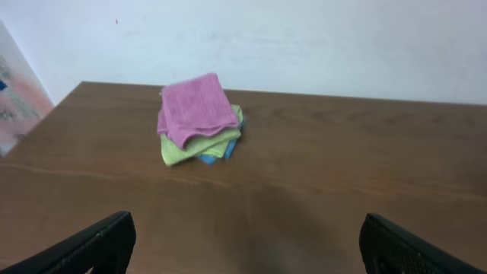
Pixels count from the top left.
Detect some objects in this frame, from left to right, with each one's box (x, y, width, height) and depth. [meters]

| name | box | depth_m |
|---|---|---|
| pink cloth | [158, 73, 81, 76] | 0.512 |
| green cloth | [161, 105, 82, 60] | 0.502 |
| blue cloth | [197, 116, 49, 49] | 0.538 |
| green cloth | [199, 105, 45, 53] | 0.528 |

